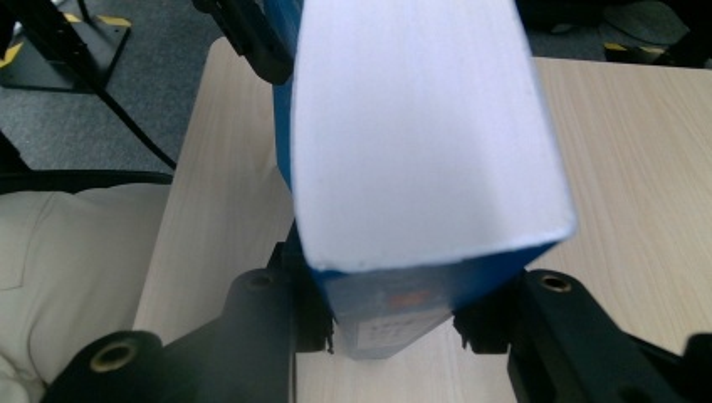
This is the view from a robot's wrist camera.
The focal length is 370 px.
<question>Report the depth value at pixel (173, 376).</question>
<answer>0.06 meters</answer>
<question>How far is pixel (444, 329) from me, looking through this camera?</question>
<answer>0.27 meters</answer>
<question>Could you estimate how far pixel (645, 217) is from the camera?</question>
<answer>0.32 meters</answer>
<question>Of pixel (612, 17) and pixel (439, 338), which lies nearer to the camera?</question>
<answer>pixel (439, 338)</answer>
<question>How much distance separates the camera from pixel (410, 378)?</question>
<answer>0.25 meters</answer>
